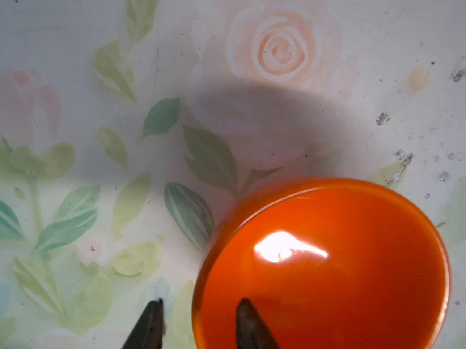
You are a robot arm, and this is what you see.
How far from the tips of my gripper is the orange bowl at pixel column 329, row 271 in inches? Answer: 3.2
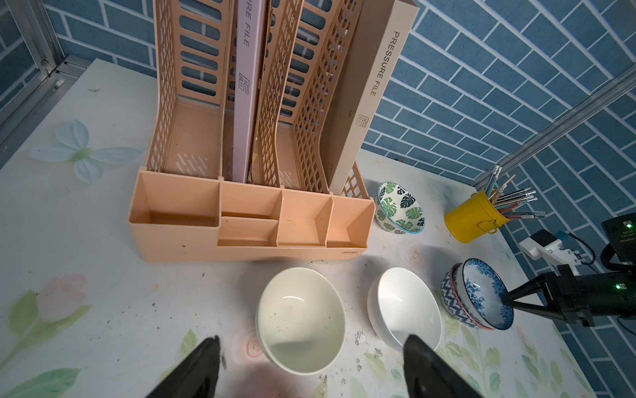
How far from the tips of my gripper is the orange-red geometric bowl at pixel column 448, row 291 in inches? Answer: 16.4
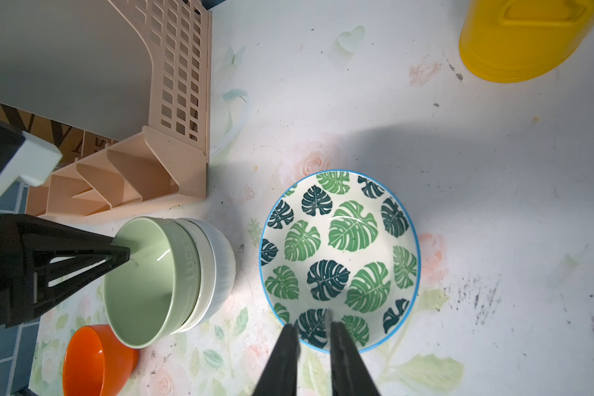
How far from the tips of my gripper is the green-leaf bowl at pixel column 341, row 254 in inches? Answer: 4.7
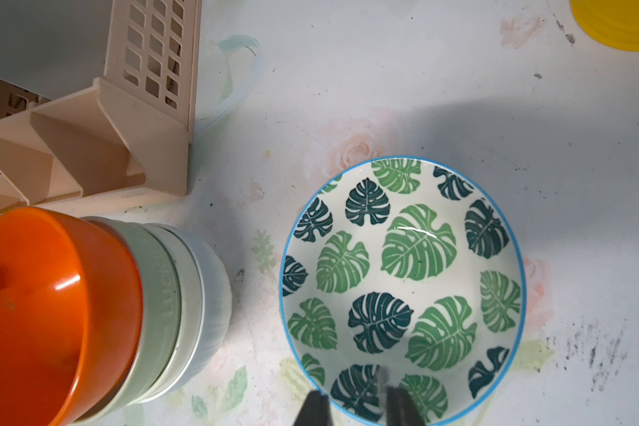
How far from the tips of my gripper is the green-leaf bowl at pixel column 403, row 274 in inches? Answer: 4.9
